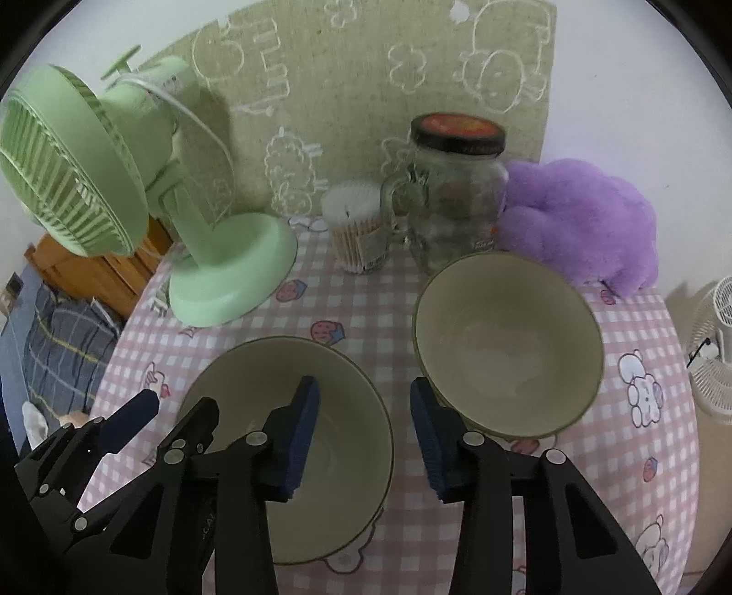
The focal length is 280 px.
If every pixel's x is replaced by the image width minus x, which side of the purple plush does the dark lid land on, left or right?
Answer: Right
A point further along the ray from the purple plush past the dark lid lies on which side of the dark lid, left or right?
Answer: Left
